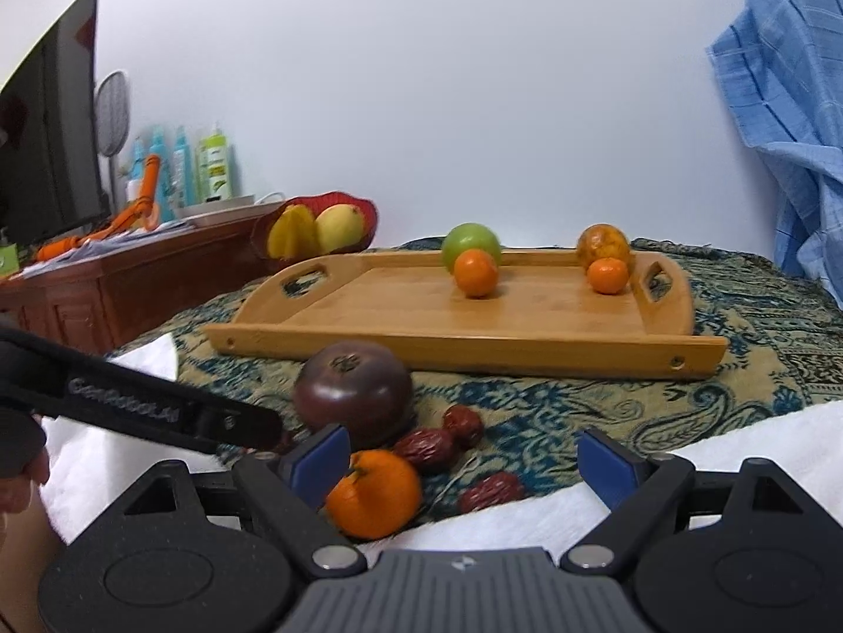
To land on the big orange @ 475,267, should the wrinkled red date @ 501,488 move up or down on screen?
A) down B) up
B)
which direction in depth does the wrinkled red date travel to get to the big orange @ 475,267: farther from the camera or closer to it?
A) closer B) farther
B)
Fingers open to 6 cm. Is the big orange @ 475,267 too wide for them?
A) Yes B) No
B)
